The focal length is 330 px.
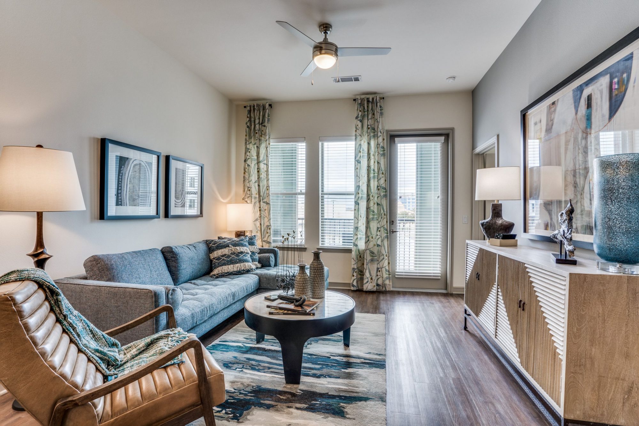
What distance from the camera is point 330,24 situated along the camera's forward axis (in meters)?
3.01

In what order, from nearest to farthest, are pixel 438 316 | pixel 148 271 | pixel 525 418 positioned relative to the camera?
1. pixel 525 418
2. pixel 148 271
3. pixel 438 316

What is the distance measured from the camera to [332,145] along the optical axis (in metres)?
5.07

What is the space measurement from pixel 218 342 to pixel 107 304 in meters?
0.99

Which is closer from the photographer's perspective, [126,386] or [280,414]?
[126,386]

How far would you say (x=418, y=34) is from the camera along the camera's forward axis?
125 inches

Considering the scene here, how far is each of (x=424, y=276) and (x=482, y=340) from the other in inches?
75.3

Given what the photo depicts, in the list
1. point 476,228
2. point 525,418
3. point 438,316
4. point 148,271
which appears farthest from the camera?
point 476,228

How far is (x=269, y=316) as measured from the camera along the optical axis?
2.25 m

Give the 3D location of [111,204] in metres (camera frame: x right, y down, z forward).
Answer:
(-1.80, -0.08, 2.83)

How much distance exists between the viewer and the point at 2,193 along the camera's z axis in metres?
1.77

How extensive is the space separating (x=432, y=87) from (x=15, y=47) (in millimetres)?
4352

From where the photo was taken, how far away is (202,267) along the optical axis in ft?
12.1

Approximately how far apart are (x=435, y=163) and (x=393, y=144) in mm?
687

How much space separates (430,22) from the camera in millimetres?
2984

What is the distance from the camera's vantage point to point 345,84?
445cm

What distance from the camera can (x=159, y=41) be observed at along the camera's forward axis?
3.36 meters

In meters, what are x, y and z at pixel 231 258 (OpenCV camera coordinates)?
(-1.02, 0.53, 3.82)

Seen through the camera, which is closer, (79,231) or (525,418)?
(525,418)

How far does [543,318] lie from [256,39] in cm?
334

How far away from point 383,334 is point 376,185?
7.66ft

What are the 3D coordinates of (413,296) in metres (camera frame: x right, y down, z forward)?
(1.31, 1.17, 4.59)

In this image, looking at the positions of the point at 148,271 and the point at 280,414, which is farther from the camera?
the point at 148,271
